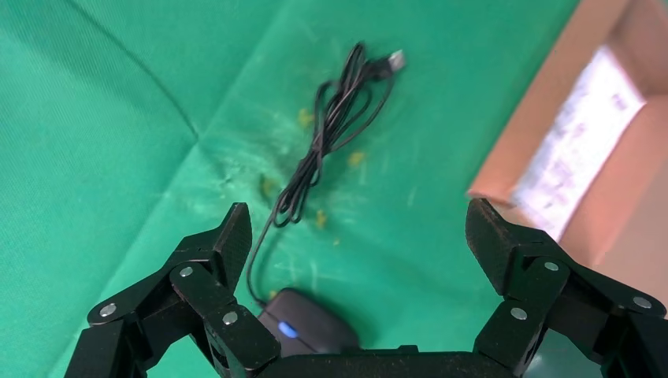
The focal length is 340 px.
Q: Along the optical axis, what's the offset from the spot at pixel x=248, y=326 to the mouse at x=306, y=327? Round it.
A: 21 centimetres
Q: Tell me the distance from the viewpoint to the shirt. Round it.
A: I can't find the shirt in this picture.
Q: Estimate how far the spot at pixel x=604, y=212 lies from the spot at pixel x=443, y=275 in the physical scene. Round it.
A: 21 centimetres
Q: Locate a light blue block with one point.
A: I don't see a light blue block.
